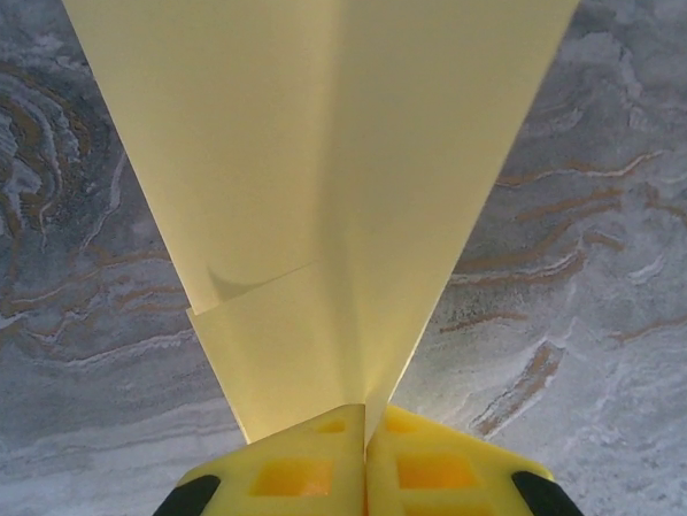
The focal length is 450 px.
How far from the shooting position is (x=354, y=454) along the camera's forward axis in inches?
2.71

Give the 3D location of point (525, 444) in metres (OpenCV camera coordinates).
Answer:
(0.038, 0.039, 0.093)

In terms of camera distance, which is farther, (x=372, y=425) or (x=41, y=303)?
(x=41, y=303)

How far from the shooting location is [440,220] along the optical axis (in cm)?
9.7

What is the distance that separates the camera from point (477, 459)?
0.220 feet

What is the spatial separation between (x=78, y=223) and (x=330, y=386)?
0.219 ft

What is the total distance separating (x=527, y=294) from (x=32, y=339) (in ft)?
0.36

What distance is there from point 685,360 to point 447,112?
72mm

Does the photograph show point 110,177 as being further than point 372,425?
Yes

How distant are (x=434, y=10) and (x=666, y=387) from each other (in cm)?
9.4

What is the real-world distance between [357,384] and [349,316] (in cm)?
1.5

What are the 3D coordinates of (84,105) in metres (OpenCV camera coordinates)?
(-0.059, -0.035, 0.103)

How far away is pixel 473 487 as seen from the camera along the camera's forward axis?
6.1cm

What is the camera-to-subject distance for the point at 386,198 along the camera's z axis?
0.10 meters

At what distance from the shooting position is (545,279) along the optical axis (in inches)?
3.70

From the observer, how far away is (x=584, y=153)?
0.309 ft

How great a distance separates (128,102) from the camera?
102mm

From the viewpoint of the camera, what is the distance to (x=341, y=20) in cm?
9.9

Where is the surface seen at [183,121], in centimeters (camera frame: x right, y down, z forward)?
(-3.6, -3.1, 10.1)

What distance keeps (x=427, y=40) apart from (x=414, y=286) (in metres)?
0.05
